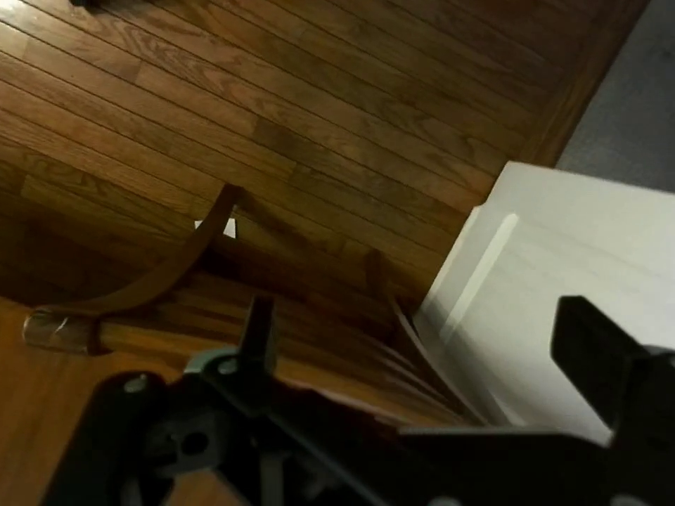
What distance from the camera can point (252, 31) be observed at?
1.13 meters

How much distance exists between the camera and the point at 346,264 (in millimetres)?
1280

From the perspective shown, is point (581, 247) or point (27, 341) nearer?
point (27, 341)

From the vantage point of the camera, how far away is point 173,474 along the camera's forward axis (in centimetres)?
11.3

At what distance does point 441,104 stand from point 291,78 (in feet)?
1.15

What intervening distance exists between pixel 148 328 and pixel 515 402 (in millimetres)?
711

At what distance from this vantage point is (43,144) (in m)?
1.15

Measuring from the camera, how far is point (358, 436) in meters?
0.09

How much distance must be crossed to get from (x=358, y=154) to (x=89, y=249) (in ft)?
2.23

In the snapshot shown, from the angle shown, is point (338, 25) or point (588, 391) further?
point (338, 25)

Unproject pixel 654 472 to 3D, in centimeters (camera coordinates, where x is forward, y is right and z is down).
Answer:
(7.6, 4.6, 3.2)

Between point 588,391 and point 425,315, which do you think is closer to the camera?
point 588,391

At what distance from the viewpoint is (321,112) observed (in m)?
1.18

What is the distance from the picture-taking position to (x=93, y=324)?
0.911 feet

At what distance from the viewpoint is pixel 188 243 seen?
738 millimetres

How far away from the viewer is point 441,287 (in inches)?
49.83

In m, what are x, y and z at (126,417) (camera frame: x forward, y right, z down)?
(0.095, -0.040, 0.031)

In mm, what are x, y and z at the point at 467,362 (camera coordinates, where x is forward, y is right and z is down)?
(1019, 255, 216)

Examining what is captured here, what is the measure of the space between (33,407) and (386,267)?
0.91 m

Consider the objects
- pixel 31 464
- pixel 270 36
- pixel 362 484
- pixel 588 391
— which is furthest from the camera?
pixel 270 36

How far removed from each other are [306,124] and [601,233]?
26.01 inches

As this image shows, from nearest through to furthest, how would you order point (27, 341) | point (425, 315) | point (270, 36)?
point (27, 341) < point (270, 36) < point (425, 315)

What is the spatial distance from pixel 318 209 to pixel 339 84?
28.8cm
